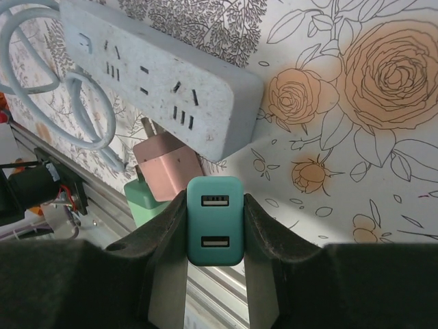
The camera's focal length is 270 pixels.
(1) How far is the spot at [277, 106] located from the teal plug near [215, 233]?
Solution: 68 mm
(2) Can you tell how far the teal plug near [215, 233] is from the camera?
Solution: 118 mm
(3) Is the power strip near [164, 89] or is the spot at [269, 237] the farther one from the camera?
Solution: the power strip near [164, 89]
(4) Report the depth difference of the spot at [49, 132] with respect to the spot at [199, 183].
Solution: 310 mm
